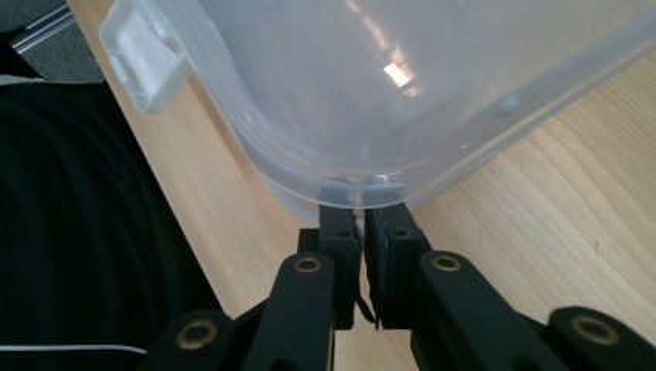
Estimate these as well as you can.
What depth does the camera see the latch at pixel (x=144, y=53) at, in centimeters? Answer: 19.3 cm
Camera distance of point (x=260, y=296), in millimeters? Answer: 220 mm
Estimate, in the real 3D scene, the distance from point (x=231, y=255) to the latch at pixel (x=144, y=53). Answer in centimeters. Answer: 13.6 cm
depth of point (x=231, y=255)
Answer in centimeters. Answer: 22.9 cm
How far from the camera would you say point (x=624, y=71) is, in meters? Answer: 0.227 m
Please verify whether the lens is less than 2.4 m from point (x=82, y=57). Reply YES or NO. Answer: YES
